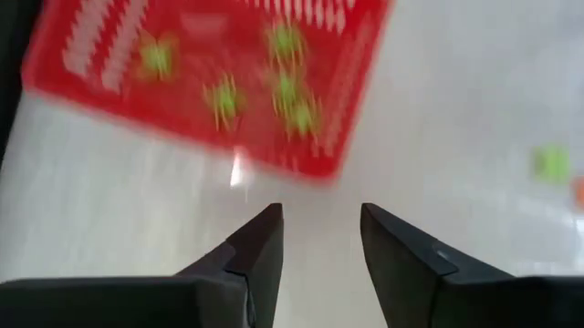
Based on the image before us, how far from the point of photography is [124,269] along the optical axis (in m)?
0.191

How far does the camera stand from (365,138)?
0.205 meters

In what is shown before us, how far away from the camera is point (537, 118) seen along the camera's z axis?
0.692ft

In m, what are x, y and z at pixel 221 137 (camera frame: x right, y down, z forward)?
(-0.048, -0.020, 0.194)

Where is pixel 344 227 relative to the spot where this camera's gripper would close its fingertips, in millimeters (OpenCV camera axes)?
(23, 22, 89)

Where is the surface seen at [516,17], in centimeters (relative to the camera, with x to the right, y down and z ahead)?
(16.0, -10.8, 21.1)

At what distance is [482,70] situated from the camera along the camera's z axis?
0.210 m

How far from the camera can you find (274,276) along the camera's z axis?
0.085 m

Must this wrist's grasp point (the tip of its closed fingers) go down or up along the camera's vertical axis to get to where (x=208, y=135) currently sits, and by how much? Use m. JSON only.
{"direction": "up", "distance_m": 0.040}

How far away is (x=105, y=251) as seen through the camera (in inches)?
7.54

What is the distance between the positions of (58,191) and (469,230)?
27.8cm

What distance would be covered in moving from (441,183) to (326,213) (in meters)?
0.083

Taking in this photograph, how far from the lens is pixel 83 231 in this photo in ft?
0.630

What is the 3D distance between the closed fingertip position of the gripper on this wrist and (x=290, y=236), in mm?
92

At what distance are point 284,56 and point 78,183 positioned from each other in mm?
162

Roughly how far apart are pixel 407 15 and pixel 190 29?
15.4 centimetres

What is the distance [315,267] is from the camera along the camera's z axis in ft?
0.641

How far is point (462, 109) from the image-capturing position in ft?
0.687

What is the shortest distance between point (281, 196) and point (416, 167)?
9.6cm

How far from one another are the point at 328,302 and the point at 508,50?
217mm

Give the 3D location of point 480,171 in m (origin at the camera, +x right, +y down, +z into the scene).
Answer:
(0.131, 0.003, 0.206)

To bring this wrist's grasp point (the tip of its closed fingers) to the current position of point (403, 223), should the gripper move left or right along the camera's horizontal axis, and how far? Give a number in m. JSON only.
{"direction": "right", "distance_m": 0.022}
